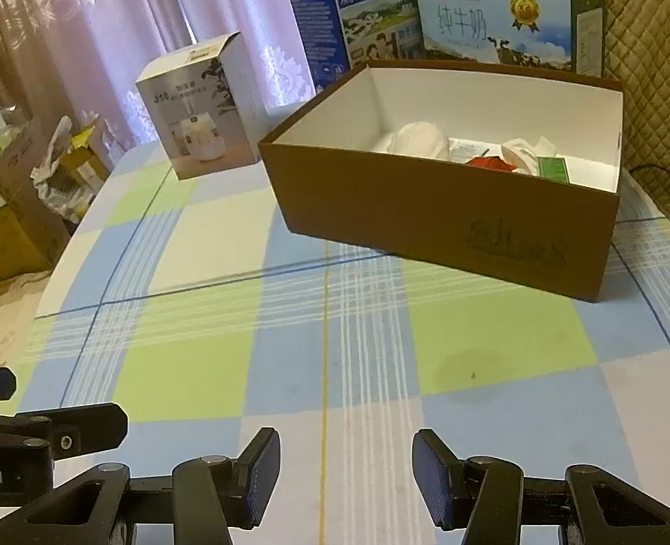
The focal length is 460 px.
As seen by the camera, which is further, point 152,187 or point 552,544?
point 152,187

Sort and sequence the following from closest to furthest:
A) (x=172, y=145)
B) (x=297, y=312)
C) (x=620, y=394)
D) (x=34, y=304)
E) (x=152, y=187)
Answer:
(x=620, y=394) → (x=297, y=312) → (x=172, y=145) → (x=152, y=187) → (x=34, y=304)

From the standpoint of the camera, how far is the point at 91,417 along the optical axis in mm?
158

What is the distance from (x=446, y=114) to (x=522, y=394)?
403mm

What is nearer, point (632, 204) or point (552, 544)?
point (552, 544)

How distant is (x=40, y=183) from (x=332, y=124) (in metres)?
1.00

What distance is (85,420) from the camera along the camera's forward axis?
6.09 inches

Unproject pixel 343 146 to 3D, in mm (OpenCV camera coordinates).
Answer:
(10, -163, 591)

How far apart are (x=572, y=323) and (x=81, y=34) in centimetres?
182.4

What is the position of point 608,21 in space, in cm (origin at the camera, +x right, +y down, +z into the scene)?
(46.7, -45.7, 63.0)

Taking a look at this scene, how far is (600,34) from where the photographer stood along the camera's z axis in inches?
21.70

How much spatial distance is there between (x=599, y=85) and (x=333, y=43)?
37.3 cm

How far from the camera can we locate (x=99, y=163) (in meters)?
1.16

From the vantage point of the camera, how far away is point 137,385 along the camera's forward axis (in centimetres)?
41.7

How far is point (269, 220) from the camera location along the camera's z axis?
1.843ft

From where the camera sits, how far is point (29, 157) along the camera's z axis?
1.18 metres

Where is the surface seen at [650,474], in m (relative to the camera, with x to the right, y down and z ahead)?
(0.218, 0.132, 0.245)

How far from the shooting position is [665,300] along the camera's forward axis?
348 mm

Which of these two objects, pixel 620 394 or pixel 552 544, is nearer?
pixel 552 544

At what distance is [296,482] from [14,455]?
0.780ft

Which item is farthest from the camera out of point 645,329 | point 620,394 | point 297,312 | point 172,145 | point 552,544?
point 172,145

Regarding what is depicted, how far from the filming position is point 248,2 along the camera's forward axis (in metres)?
1.40

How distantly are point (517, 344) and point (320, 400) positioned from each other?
167 mm
